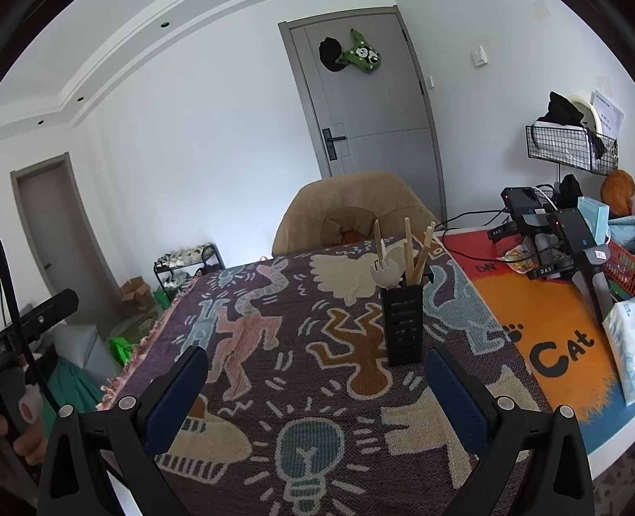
**Question:** How far does the camera sit from the white spoon at <385, 273>, in cm?
**Answer:** ~24.3 centimeters.

**Question:** If I'm looking through this camera, how far away is the surface at <120, 285>, in cm?
**Answer:** ~230.7 centimeters.

**Question:** In the actual world, the black holder at <404, 325> is how far from the patterned cloth at <312, 388>, in cm?
**Answer:** ~14.6 centimeters.

**Question:** What is the direct line distance between the white spoon at <385, 273> and the surface at <304, 85>, in cm?
**Answer:** ~175.9 centimeters.

**Question:** What's the 3D distance the surface at <120, 285> to the surface at <330, 481>, in cm?
**Answer:** ~311.1 centimeters.

**Question:** Not the pixel distance, the real one: how far is the surface at <423, 196> from the surface at <469, 318>, in cm?
**Answer:** ~165.5 centimeters.

**Question:** How far away does the patterned cloth at <312, 388> sit from the point where this was shot, in cm?
**Answer:** ~30.7 centimeters.

